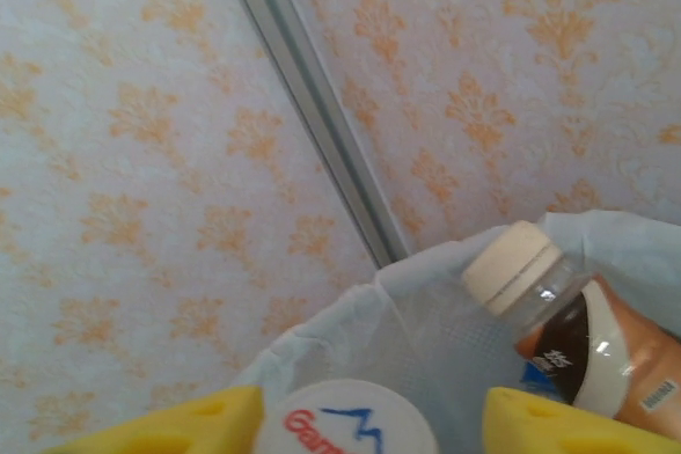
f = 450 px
[INFO] the tan cap seen at (513,269) left/right from fingers: 5 cm to the right.
[INFO] measured fingertip distance to the white bag seen at (405,313): 9 cm.
[INFO] fingers to the tan cap seen at (513,269) forward along the approach axis: 7 cm.
